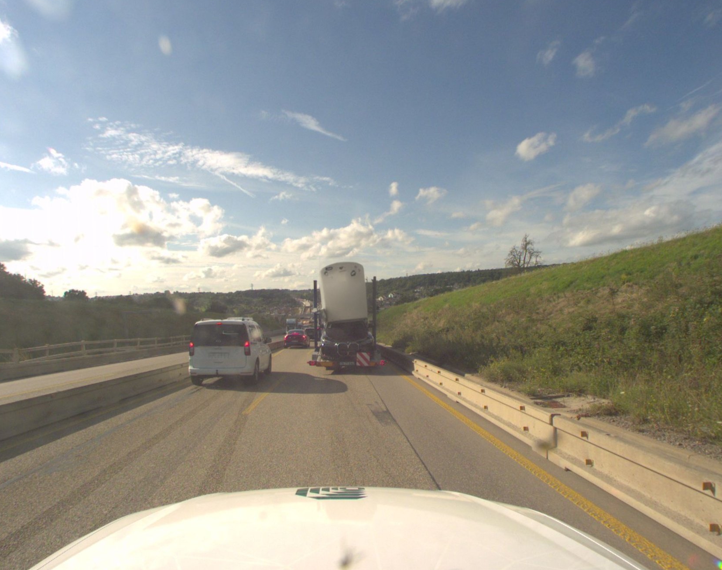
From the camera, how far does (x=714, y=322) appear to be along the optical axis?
9.96 metres

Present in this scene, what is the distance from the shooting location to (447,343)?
58.9 feet

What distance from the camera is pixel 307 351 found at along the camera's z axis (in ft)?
90.4

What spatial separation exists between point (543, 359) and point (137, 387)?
9835 millimetres

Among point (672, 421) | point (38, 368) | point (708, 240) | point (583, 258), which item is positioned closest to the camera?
point (672, 421)

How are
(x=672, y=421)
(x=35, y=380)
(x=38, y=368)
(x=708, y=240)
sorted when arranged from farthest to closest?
(x=708, y=240), (x=38, y=368), (x=35, y=380), (x=672, y=421)

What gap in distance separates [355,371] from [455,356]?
3.99 m

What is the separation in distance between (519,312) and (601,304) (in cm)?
708

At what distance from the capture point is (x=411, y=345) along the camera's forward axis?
23.9m

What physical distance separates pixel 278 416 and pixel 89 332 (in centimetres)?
8387

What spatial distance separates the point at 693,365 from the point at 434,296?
6151cm

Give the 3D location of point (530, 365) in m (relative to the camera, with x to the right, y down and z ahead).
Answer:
(4.10, 1.97, 10.67)

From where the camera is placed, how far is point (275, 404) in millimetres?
8215

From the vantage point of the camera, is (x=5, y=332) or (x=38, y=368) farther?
(x=5, y=332)

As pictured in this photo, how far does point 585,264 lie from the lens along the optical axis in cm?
3072

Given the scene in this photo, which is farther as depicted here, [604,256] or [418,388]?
[604,256]

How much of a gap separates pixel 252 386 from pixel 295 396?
211 centimetres

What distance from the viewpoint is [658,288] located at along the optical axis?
17.0m

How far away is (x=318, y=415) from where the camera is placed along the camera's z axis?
718cm

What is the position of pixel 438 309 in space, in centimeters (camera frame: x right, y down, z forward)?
(878, 294, 5021)

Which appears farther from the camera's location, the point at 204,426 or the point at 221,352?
the point at 221,352

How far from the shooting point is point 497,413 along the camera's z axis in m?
6.58

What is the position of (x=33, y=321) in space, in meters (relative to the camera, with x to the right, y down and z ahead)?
(-54.13, 5.78, 65.05)
